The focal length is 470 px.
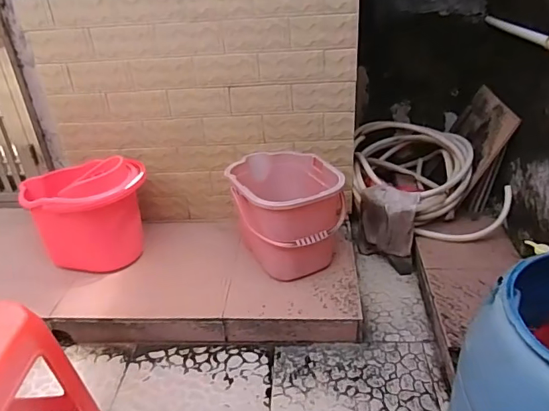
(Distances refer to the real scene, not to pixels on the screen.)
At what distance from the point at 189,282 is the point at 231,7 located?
80.1cm

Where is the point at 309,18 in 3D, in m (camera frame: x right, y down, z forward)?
(0.100, -0.526, 1.307)

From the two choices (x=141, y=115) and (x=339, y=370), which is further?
(x=141, y=115)

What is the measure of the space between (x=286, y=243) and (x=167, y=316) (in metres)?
0.388

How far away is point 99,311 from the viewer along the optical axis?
1.347 meters

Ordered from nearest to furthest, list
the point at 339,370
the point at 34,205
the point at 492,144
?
the point at 339,370 < the point at 34,205 < the point at 492,144

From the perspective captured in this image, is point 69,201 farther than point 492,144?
No

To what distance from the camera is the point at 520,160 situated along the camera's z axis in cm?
138.6

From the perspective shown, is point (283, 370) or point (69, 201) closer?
point (283, 370)

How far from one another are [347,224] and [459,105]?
60.0 cm

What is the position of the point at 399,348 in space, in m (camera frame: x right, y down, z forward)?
(0.333, 0.380, 1.240)

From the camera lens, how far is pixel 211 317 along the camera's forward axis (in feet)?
4.164

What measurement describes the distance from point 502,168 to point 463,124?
9.73 inches

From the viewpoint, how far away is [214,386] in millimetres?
1177

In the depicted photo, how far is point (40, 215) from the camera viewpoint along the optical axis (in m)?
1.397

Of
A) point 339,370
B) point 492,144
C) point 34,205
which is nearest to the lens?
point 339,370

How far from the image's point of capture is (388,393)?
1126mm

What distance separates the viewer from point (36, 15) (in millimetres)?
1349

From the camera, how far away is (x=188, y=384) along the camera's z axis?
1.190 metres

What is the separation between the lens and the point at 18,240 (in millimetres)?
1558

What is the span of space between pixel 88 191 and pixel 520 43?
4.322ft

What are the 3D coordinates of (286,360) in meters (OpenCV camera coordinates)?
(0.032, 0.411, 1.231)

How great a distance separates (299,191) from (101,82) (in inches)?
28.27
